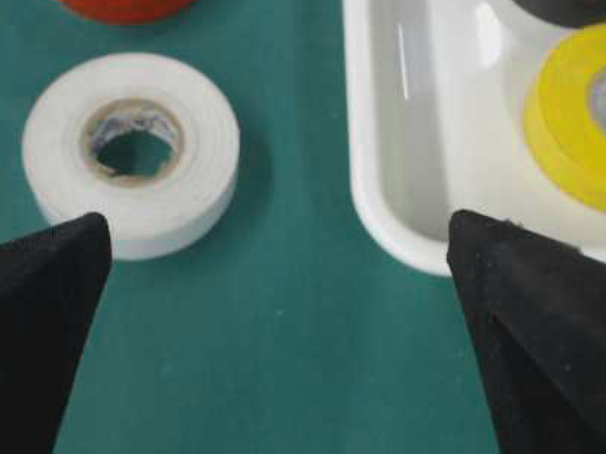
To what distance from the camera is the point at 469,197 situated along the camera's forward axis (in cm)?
36.0

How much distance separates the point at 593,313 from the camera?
103 mm

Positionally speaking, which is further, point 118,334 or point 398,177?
point 398,177

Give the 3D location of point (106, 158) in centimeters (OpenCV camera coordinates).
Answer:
(-7.2, -2.5, 35.3)

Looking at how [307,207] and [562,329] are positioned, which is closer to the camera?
[562,329]

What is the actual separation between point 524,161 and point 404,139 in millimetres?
47

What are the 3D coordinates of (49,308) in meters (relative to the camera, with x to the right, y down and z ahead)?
(-0.034, 0.011, 0.129)

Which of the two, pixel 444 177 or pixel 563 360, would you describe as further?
pixel 444 177

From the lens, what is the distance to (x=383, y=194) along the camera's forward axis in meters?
0.32

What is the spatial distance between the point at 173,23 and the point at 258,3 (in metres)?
0.04

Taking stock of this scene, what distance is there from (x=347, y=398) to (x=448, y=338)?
1.64 inches

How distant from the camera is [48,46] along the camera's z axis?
37.4 centimetres

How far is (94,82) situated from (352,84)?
92 millimetres

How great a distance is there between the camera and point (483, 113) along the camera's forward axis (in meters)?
0.38

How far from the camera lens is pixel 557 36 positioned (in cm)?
39.5

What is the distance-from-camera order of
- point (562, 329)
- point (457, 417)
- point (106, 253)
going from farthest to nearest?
point (457, 417), point (106, 253), point (562, 329)

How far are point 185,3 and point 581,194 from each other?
6.72 inches

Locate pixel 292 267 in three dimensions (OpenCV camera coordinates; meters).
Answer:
(-0.004, 0.014, 0.342)

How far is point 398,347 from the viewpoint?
0.33 meters

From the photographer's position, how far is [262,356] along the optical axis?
1.072ft

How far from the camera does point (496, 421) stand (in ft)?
0.44

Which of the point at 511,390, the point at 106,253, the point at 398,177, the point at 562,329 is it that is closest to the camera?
the point at 562,329

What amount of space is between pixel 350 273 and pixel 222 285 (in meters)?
0.04
